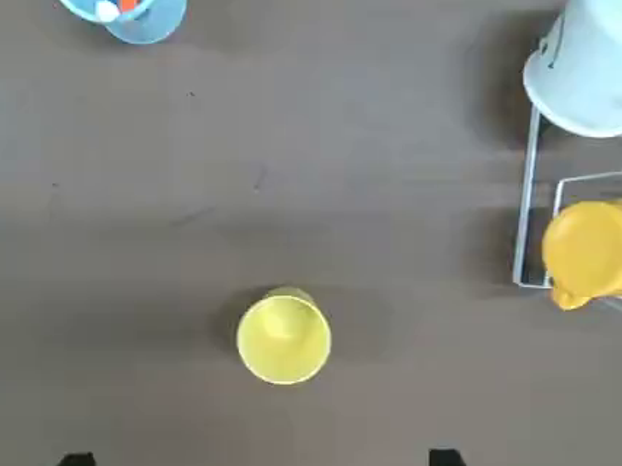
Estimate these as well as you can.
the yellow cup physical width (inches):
3.0
